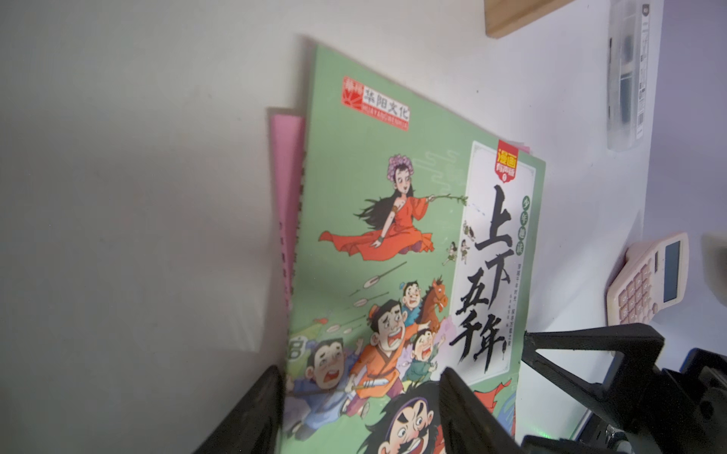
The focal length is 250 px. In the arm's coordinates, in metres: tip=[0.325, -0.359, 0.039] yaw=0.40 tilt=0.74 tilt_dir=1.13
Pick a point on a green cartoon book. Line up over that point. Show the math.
Green cartoon book: at (420, 205)
Spot straight below the gripper: (354, 370)
Gap right in the image ≈ 0.034 m
Gap up in the image ≈ 0.062 m
Image right, in the arm's axes = (cos(yaw), sin(yaw)) = (cos(0.40), sin(0.40)) = (0.921, 0.389)
Image up, in the arm's axes = (-sin(yaw), cos(yaw)) = (-0.389, 0.921)
Move = gap right × image right + gap up × image up = 0.034 × (0.921, 0.389) + 0.062 × (-0.389, 0.921) = (0.007, 0.070) m
Target = tip + move = (0.325, -0.359) + (0.007, 0.070) = (0.332, -0.289) m
Length of the move = √(0.007² + 0.070²) = 0.070 m
Already lined up (within 0.02 m)? 0.070 ≥ 0.02, so no
